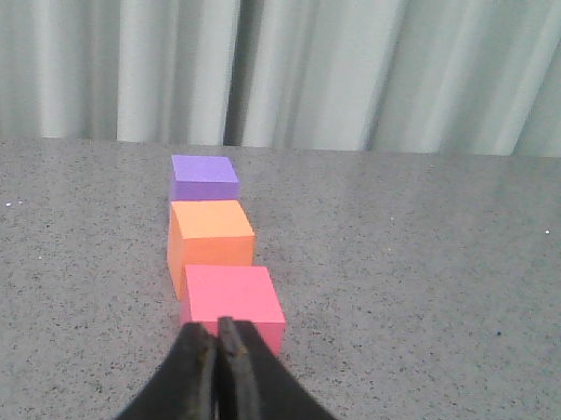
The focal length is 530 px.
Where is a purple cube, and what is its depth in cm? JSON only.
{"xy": [204, 178], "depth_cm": 50.4}
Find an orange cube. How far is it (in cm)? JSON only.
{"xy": [210, 232], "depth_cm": 41.4}
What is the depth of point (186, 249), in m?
0.408
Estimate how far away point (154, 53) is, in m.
0.670
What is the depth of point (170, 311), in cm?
42.3
